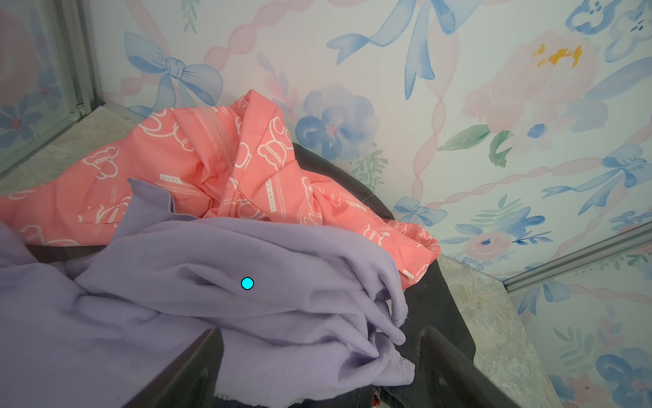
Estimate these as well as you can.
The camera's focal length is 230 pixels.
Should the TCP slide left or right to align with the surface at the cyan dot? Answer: That's left.
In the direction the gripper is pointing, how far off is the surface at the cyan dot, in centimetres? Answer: It's 6.9 centimetres.
